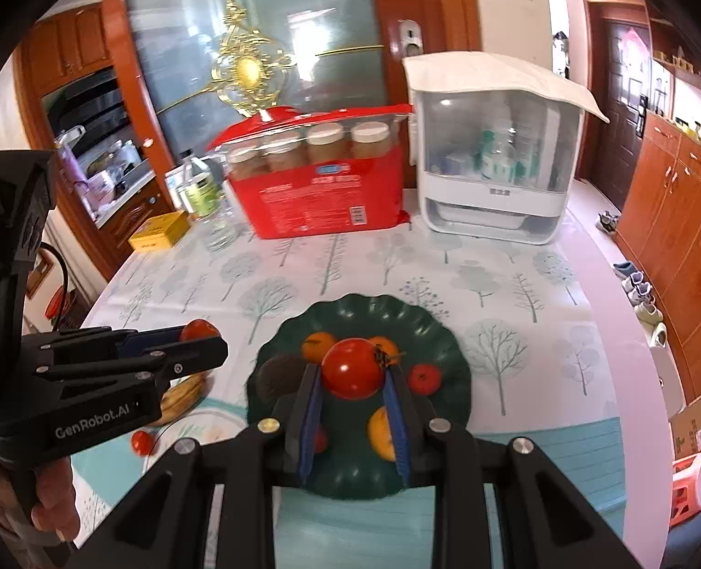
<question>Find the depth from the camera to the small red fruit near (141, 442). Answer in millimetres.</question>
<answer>241 mm</answer>
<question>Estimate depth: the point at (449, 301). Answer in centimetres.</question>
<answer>36 cm</answer>
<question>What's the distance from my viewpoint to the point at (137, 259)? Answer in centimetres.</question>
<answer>60 cm</answer>
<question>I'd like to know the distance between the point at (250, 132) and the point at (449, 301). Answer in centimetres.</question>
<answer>39 cm</answer>
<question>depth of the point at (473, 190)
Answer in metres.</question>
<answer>0.37 m</answer>
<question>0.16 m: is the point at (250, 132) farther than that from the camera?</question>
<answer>yes</answer>
